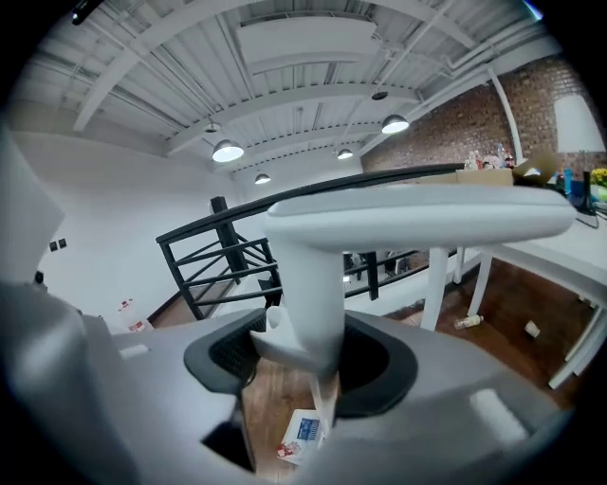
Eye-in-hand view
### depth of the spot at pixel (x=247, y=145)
11.9 feet.

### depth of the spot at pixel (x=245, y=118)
6.8 feet.

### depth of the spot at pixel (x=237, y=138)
10.2 feet.

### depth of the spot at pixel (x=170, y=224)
7.1 feet.

